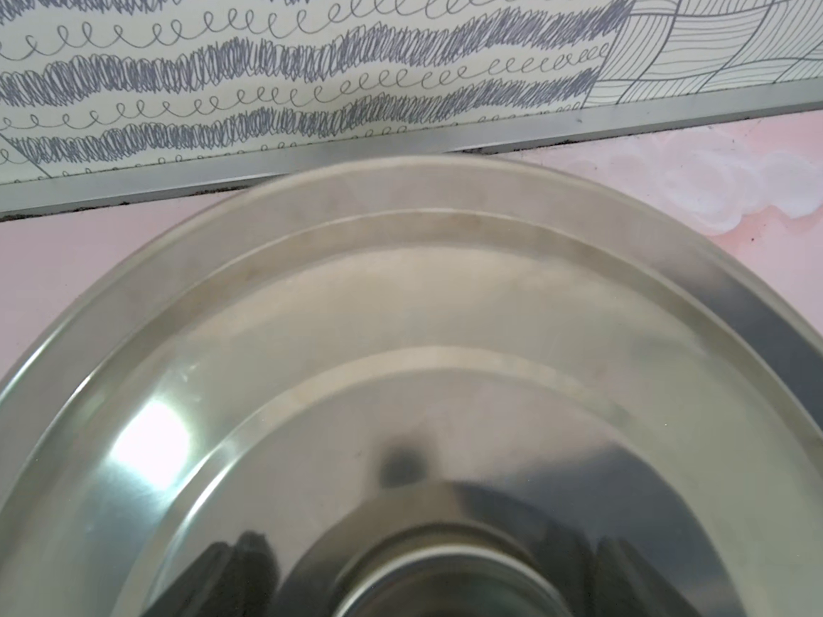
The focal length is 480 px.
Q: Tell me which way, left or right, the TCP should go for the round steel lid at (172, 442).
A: left
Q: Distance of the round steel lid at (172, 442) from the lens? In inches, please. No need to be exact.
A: 5
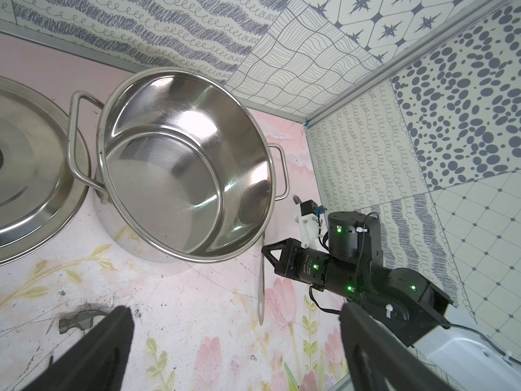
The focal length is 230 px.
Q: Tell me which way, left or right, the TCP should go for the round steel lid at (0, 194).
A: left
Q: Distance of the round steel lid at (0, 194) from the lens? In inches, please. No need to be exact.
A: 12
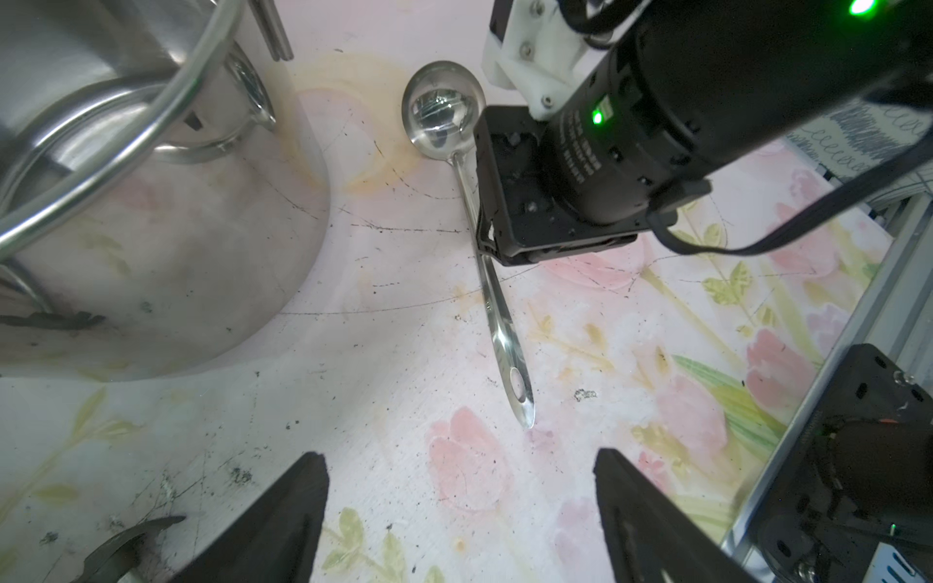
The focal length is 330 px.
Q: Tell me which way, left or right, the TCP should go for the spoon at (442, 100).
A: left
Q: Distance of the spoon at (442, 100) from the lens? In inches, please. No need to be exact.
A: 11
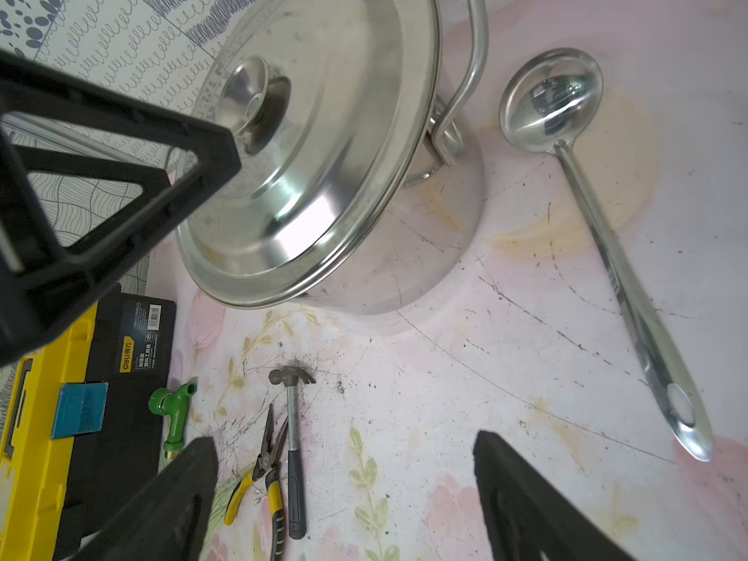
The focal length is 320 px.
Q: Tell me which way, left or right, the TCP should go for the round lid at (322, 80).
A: left
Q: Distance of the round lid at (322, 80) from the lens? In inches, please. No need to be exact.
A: 8
